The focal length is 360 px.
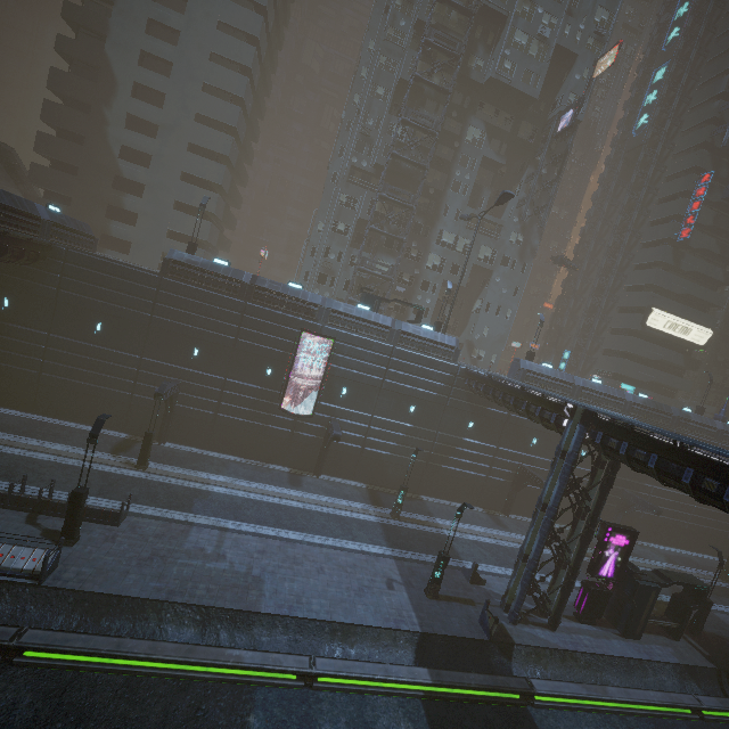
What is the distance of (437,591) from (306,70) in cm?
8291

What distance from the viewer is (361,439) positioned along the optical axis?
99.7ft

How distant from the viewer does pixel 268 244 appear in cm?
7012

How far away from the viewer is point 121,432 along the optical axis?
89.1 feet

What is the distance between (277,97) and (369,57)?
3068 cm

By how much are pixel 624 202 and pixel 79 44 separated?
6629 centimetres

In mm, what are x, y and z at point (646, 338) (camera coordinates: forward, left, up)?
(49094, -37971, 3452)

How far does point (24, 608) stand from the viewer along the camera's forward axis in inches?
520

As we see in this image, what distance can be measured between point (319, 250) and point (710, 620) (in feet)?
156

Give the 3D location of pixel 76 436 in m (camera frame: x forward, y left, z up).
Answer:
(24.66, 19.46, -4.89)

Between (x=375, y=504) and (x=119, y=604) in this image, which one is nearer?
(x=119, y=604)

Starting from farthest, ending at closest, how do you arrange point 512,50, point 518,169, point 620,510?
point 518,169 → point 512,50 → point 620,510

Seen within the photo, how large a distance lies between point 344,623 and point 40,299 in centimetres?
2809

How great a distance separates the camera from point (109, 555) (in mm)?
15859

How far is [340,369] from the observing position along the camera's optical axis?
29.2 m

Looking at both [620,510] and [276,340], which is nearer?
[276,340]

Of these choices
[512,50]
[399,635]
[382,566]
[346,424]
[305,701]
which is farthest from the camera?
[512,50]

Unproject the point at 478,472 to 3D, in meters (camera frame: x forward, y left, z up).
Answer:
(32.78, -10.30, -9.68)

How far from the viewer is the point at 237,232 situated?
66.8 metres

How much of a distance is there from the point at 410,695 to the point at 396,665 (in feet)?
3.54

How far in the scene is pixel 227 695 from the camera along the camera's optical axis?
12.8 metres

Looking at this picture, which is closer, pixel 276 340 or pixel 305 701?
pixel 305 701

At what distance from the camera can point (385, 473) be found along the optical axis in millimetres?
31453
